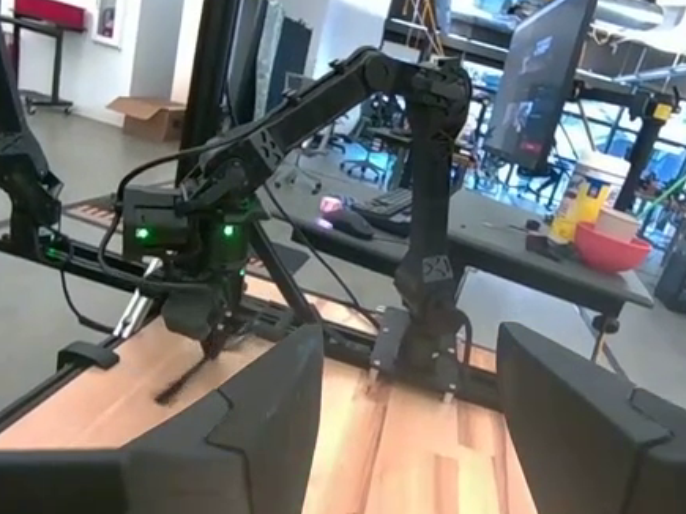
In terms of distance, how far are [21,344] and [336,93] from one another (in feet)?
6.402

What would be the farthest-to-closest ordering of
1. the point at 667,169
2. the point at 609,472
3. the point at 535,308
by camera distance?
the point at 667,169 → the point at 535,308 → the point at 609,472

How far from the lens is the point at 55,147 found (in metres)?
4.329

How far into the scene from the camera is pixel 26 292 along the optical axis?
7.630 feet

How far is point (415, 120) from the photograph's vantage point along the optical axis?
58.0 cm

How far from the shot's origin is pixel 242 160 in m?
0.521

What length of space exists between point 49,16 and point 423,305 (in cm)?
591.6

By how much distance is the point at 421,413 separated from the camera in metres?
0.648

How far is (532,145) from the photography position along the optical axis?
0.993 meters

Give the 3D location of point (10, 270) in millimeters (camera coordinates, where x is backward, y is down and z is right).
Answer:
(-2469, 63, -1565)

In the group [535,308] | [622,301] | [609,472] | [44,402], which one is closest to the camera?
[609,472]

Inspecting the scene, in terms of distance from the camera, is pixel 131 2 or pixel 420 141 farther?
pixel 131 2

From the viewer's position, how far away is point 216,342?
631mm

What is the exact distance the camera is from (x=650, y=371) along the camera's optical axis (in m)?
3.089

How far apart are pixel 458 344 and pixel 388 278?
0.309 m

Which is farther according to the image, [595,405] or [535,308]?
[535,308]

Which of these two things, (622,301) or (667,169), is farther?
(667,169)

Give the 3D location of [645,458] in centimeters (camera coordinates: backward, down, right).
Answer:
(-5.8, 2.3, 3.5)

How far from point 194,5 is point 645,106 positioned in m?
5.260

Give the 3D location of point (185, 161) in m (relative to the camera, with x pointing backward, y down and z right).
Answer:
(-0.596, -0.110, -0.180)

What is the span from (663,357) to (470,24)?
3446mm

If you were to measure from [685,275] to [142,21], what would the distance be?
5.668 m

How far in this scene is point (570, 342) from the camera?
125.35 inches
